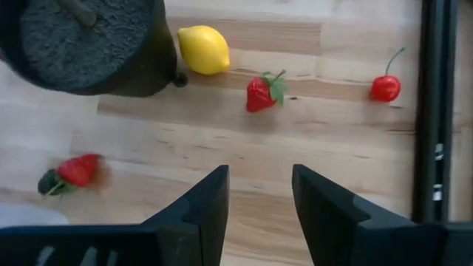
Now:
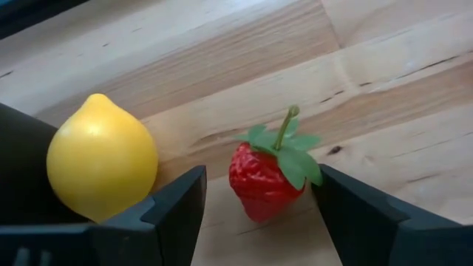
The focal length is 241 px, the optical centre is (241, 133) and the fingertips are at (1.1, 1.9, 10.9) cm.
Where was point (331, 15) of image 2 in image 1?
[321, 38]
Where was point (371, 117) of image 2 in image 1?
[314, 91]
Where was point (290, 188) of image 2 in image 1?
[270, 100]
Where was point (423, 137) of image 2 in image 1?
[330, 107]
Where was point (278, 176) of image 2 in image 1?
[267, 94]
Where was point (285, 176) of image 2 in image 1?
[270, 95]
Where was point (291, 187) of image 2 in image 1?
[271, 99]
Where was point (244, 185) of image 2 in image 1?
[253, 91]
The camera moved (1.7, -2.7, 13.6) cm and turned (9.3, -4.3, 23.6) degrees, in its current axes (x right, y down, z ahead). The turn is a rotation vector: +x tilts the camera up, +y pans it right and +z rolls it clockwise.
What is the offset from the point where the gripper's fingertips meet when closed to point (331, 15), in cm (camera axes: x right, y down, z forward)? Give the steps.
Same point in image 1: (321, 38)
Lens distortion: small
Without the rotation = (321, 38) rotated by (-9.3, 4.3, -23.6) degrees = (300, 52)
Shift in y = 52 - 15 = 37 px
Pixels from centre = 52 - 133 = -81 px
Depth = (focal length · move down - pixels from centre · move ahead) / shift = (241 · (-2.7) - (-81) · 13.6) / 37 = (-650.7 - (-1101.6)) / 37 = 450.9 / 37 = 12.2 cm
Right of the camera = (x - centre x) · depth / focal length = (331 - 241) · 12.2 / 241 = 4.6 cm
Down from the camera = (y - centre y) · depth / focal length = (15 - 133) · 12.2 / 241 = -6.0 cm
Offset = (right, down, depth) - fingertips = (4.6, -6.0, 12.2) - (1.1, 1.9, 10.9) = (3.5, -7.9, 1.3) cm
Would the fingertips close on that exact spot? no
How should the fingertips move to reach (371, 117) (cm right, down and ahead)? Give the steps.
Same point in image 1: (314, 91)
Lens distortion: small
Without the rotation = (314, 91) rotated by (-9.3, 4.3, -23.6) degrees = (316, 100)
Shift in x = 316 - 371 = -55 px
Pixels from centre = 316 - 241 = 75 px
Depth = (focal length · move right - pixels from centre · move ahead) / shift = (241 · 1.7 - 75 · 13.6) / (-55) = (409.7 - 1020) / (-55) = -610.3 / (-55) = 11.1 cm
Right of the camera = (x - centre x) · depth / focal length = (371 - 241) · 11.1 / 241 = 6.0 cm
Down from the camera = (y - centre y) · depth / focal length = (117 - 133) · 11.1 / 241 = -0.7 cm
Offset = (right, down, depth) - fingertips = (6.0, -0.7, 11.1) - (1.1, 1.9, 10.9) = (4.9, -2.6, 0.2) cm
Would the fingertips close on that exact spot? no
